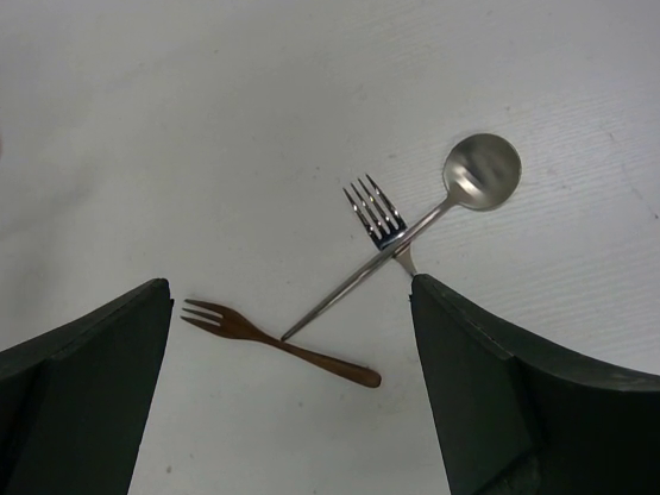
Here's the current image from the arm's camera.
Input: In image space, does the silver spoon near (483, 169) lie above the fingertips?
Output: yes
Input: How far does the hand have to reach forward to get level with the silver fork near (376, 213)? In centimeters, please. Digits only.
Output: 14.6
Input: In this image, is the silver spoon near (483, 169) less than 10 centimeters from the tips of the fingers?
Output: no
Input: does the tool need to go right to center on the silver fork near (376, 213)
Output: yes
